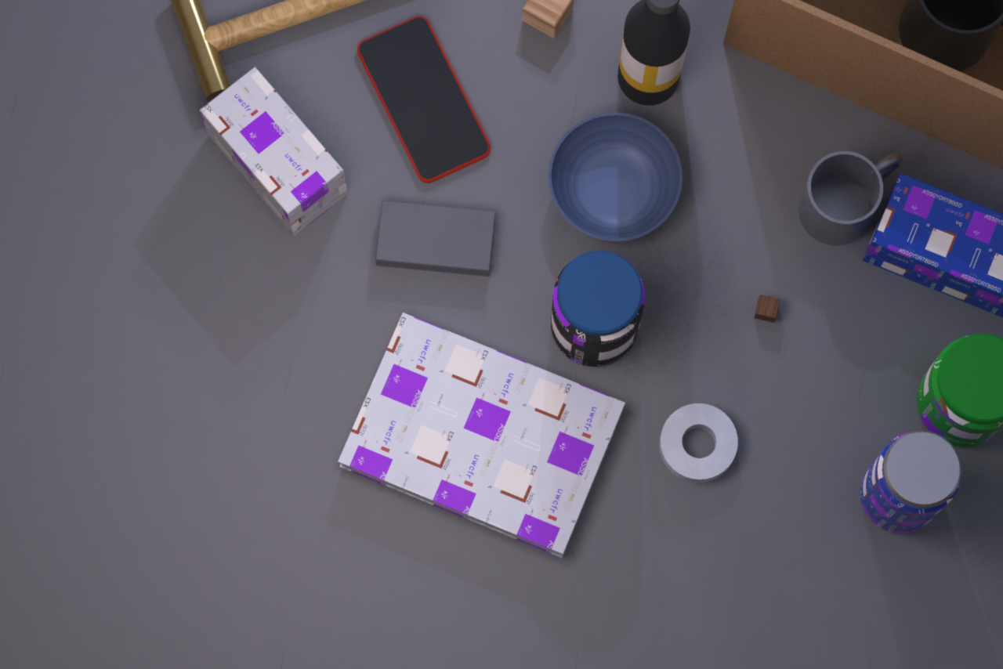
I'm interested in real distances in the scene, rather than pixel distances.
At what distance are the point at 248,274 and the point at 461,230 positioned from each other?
20.5cm

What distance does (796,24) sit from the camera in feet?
7.98

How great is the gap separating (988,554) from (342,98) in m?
0.75

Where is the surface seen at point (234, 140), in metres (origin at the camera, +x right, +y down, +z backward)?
(-0.247, -0.179, -2.457)

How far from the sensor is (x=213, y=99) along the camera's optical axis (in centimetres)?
246.6

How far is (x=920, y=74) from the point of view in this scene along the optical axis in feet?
7.90

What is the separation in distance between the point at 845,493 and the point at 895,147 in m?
0.34

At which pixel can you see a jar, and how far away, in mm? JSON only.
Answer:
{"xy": [910, 481], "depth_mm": 2325}

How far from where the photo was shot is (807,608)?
2441mm

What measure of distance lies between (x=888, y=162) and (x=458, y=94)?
413 millimetres

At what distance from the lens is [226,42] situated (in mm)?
2541

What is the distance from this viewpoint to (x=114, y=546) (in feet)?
8.05

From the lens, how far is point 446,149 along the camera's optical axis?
8.302ft

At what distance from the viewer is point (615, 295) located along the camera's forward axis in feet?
7.78

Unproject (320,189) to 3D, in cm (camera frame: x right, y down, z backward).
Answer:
(-16.7, -13.4, -244.9)
